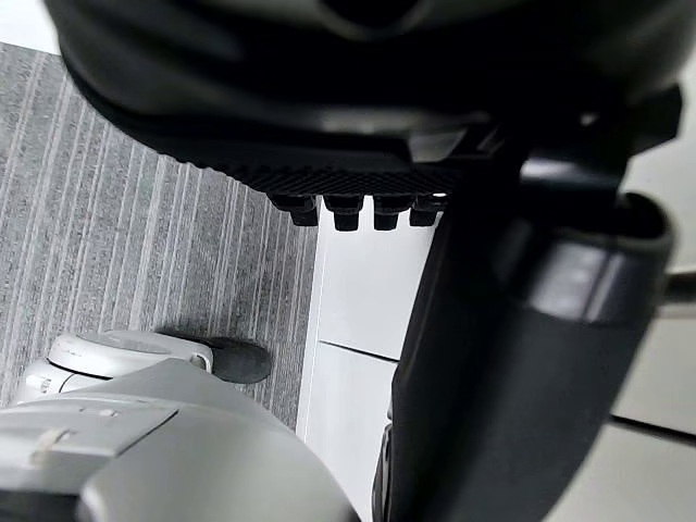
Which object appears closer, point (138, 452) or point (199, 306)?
point (138, 452)

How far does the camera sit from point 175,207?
0.54 m

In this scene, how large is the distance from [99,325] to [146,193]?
218 mm

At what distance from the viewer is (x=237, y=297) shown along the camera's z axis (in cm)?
55.6

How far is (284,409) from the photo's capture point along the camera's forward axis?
565 millimetres

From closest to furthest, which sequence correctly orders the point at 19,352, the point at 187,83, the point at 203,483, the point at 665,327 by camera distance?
the point at 187,83, the point at 203,483, the point at 665,327, the point at 19,352

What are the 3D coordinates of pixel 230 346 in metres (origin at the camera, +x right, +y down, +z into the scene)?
(-0.214, 0.114, 0.528)

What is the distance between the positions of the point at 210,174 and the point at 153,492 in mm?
584

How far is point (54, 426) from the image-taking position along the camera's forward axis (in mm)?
85

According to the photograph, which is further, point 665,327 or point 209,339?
point 209,339

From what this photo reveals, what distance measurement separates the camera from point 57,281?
1.579 feet

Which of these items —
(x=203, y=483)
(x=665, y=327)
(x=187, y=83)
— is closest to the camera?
(x=187, y=83)

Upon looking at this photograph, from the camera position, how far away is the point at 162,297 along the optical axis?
0.52 m

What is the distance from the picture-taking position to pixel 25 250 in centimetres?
47.2

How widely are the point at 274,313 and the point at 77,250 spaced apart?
30.6 centimetres

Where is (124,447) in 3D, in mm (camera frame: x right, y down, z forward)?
(-56, 41, 77)

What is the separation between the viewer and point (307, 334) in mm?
586

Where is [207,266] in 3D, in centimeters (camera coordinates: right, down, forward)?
(-25.9, -1.6, 54.5)

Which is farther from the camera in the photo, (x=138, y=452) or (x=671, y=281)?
(x=671, y=281)

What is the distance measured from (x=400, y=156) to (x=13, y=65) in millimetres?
762

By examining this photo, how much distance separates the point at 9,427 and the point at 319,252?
50.1 centimetres

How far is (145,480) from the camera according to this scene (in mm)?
66

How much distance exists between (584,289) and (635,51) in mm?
32
